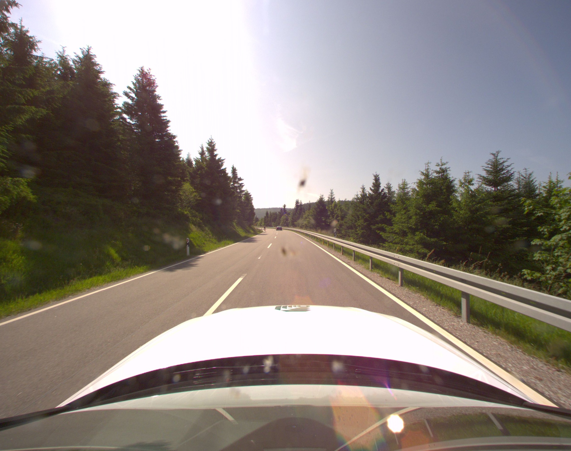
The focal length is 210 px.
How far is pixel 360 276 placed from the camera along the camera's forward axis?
6268 millimetres

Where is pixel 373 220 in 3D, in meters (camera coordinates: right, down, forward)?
(10.26, -0.42, 26.20)

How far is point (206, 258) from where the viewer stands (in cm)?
1122

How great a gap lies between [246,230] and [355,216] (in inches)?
881

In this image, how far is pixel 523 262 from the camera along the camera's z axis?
41.2ft

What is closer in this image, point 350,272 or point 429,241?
point 350,272

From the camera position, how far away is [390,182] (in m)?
31.3

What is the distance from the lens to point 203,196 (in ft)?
96.8

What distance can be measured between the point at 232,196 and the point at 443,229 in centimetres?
2821

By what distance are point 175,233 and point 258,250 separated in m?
7.44

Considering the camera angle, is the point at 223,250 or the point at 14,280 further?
the point at 223,250

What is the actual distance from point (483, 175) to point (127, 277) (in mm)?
23969

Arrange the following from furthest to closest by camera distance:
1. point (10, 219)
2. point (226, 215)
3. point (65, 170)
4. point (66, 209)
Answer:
point (226, 215) → point (65, 170) → point (66, 209) → point (10, 219)

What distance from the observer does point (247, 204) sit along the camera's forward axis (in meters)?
60.9

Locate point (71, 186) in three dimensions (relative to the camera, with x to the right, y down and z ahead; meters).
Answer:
(-12.99, -2.23, 12.71)

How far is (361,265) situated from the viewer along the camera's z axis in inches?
320

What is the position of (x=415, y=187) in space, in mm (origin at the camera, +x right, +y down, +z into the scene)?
(9234, -2617, 15631)

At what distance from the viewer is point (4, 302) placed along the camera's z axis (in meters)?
5.08

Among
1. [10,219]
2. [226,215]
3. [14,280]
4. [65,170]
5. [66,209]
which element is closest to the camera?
[14,280]

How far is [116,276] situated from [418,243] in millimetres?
16456

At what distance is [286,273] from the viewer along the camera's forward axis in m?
6.87

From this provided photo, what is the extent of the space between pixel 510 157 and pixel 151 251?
25148 mm
